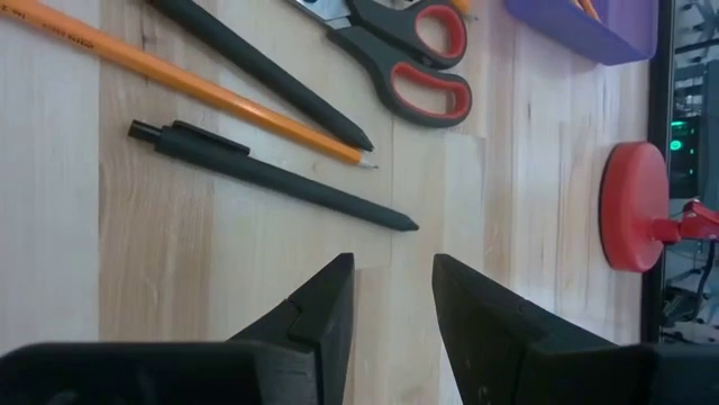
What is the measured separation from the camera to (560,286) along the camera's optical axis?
1.096 feet

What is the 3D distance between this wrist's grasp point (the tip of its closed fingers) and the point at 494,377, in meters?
0.045

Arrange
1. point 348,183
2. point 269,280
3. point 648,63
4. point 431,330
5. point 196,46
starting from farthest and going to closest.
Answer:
1. point 648,63
2. point 431,330
3. point 348,183
4. point 269,280
5. point 196,46

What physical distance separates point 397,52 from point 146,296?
0.160 meters

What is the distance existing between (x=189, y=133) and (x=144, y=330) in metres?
0.074

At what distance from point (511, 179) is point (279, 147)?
191 mm

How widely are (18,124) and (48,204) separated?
0.025 m

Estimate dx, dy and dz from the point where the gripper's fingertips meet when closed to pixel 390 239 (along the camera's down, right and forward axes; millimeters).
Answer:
(0, 5, 94)

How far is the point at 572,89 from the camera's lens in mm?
336

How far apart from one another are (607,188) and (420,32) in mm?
293

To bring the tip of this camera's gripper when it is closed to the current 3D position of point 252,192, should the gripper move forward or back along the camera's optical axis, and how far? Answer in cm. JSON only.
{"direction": "forward", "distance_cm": 4.6}

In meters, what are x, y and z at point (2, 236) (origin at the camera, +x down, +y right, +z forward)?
(0.009, -0.108, 0.109)

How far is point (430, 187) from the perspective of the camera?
0.223 m

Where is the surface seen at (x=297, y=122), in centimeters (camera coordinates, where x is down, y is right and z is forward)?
(-3.7, -2.9, 16.4)

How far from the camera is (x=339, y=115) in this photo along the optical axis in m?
0.172

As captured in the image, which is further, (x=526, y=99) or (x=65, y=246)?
(x=526, y=99)

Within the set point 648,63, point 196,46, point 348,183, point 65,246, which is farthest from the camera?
point 648,63

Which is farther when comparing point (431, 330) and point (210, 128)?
point (431, 330)

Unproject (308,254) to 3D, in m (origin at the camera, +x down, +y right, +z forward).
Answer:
(0.023, -0.025, 0.172)

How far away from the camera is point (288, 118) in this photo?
160 mm

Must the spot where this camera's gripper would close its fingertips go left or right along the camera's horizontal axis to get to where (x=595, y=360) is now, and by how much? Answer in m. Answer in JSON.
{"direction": "right", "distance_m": 0.018}

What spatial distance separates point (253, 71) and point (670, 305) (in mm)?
582

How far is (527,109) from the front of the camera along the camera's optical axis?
0.948 feet

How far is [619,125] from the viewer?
0.412 m

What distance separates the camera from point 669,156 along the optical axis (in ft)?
1.519

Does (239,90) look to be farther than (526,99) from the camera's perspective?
No

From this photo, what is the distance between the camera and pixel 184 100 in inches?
5.42
